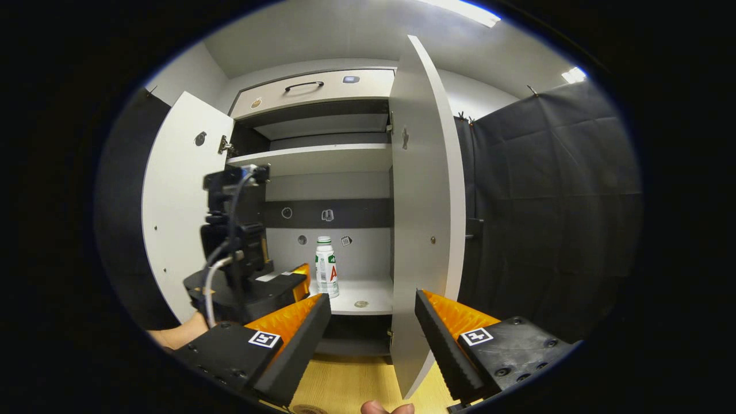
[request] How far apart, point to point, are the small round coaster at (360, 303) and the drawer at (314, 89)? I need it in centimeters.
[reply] approximately 68.7 cm
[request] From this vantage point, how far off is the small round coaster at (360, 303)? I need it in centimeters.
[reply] approximately 45.1 cm
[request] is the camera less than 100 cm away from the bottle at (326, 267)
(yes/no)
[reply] yes
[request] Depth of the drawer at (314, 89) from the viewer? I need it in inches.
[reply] approximately 15.3 in
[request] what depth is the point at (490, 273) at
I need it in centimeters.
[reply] approximately 87.8 cm
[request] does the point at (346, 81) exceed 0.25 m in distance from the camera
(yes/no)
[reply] yes
